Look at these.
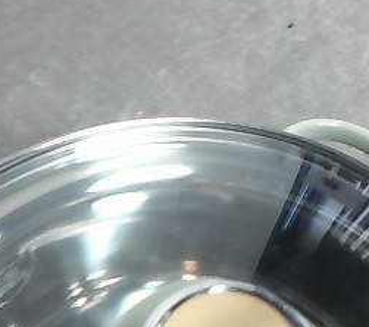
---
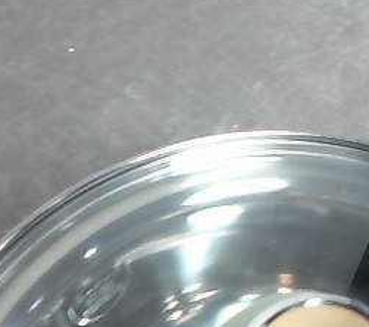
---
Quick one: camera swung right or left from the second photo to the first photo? right
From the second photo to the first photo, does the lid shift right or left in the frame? left
